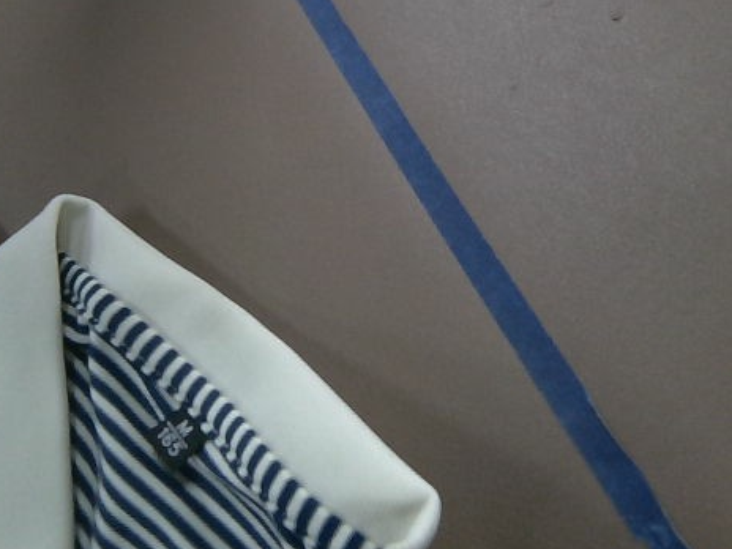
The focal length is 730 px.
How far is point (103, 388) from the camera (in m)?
0.21
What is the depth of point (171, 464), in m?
0.20
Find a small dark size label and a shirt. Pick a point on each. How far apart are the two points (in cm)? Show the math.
Small dark size label: pixel (177, 437), depth ~ 19.9 cm
Shirt: pixel (65, 425), depth ~ 20.9 cm
Difference in the image plane ~ 3.4 cm
Depth difference = 20.9 - 19.9 = 1.0 cm
Total distance = sqrt(difference in the image plane**2 + depth difference**2) = sqrt(3.4**2 + 1.0**2) = 3.5 cm
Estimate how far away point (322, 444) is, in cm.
18.2
